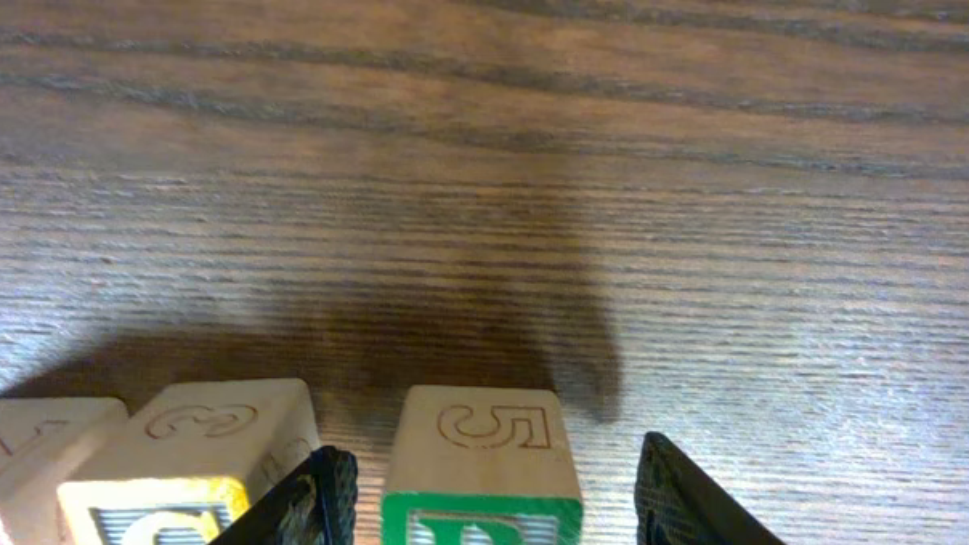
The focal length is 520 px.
**Question:** Does dragging the cube near x=32, y=438 leftward take it away from the middle of the image?
A: yes
B: no
**Answer:** A

**Question:** If a vertical line swept across the image from left to right, which would it hit last: the block near x=482, y=507 or the cube near x=32, y=438?
A: the cube
B: the block
**Answer:** B

